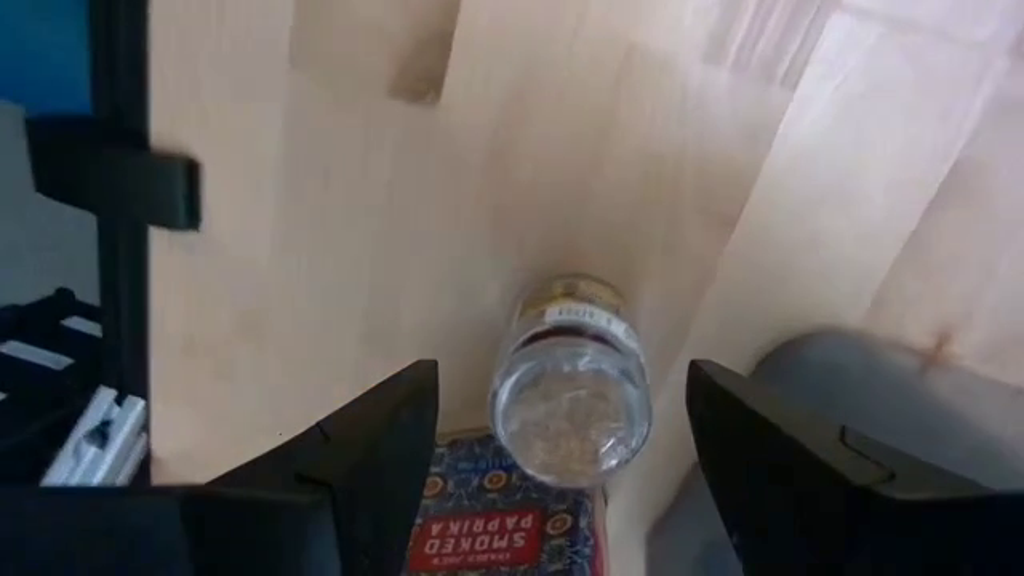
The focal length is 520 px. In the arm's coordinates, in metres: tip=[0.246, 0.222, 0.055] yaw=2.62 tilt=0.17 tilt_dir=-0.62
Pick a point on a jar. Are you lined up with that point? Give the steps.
Jar: pixel (570, 394)
Where the gripper would land: (569, 354)
Error right in the image ≈ 0.001 m
Error up in the image ≈ -0.008 m
Image right, in the arm's axes = (cos(yaw), sin(yaw)) = (cos(2.62), sin(2.62)) = (-0.867, 0.498)
Image up, in the arm's axes = (-sin(yaw), cos(yaw)) = (-0.498, -0.867)
Move = error right × image right + error up × image up = 0.001 × (-0.867, 0.498) + (-0.008) × (-0.498, -0.867) = (0.003, 0.007) m
Goal = tip + move = (0.246, 0.222) + (0.003, 0.007) = (0.249, 0.229) m
Distance to move = √(0.003² + 0.007²) = 0.008 m
Lined up (within 0.02 m)? 0.008 < 0.02, so yes
